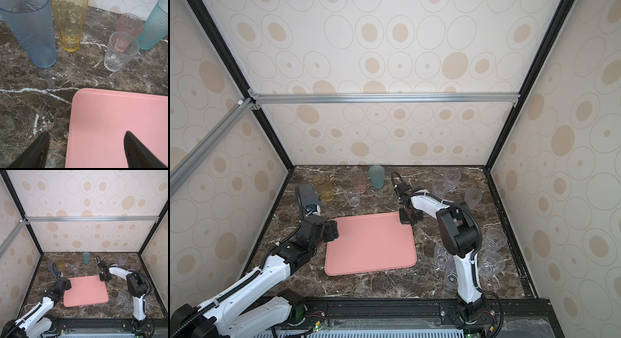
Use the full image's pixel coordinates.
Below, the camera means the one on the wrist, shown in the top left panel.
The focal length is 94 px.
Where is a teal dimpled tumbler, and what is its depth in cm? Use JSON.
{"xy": [159, 24], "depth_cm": 26.0}
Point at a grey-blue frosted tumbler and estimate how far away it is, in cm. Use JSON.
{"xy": [33, 36], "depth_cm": 16.8}
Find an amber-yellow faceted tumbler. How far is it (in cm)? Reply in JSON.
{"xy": [70, 24], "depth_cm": 22.0}
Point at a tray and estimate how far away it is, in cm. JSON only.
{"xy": [149, 116], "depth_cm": 23.8}
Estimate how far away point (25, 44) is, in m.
0.185
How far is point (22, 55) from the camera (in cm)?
26.8
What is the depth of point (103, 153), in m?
0.194
